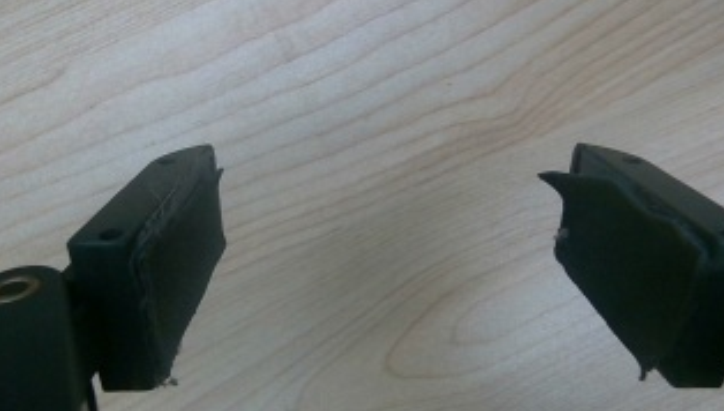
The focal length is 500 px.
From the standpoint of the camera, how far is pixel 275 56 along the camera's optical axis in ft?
0.527

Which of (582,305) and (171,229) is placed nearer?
(171,229)

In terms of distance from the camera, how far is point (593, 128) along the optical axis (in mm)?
156

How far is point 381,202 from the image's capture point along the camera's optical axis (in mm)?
156

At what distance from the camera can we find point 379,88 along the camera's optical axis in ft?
0.521

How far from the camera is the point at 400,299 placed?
0.153 metres

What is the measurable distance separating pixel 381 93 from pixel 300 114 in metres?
0.027

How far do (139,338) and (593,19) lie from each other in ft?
0.519

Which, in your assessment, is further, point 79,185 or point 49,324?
point 79,185

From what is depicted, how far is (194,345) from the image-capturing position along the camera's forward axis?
153 mm

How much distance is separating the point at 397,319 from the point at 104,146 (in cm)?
10.8

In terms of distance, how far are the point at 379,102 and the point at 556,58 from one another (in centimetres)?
5.8

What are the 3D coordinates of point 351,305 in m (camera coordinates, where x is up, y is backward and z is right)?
(-0.030, -0.153, -0.003)

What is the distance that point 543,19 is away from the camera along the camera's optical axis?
16.0 centimetres

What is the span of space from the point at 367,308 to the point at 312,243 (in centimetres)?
2.6

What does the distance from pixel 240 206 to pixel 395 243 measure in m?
0.050

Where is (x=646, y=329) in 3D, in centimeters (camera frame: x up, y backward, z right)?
(-2.0, -8.4, 4.7)

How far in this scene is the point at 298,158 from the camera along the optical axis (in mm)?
158

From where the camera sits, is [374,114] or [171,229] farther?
[374,114]

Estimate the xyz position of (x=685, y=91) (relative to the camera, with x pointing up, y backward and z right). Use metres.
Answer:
(0.036, -0.157, 0.102)

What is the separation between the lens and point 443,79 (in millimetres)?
159
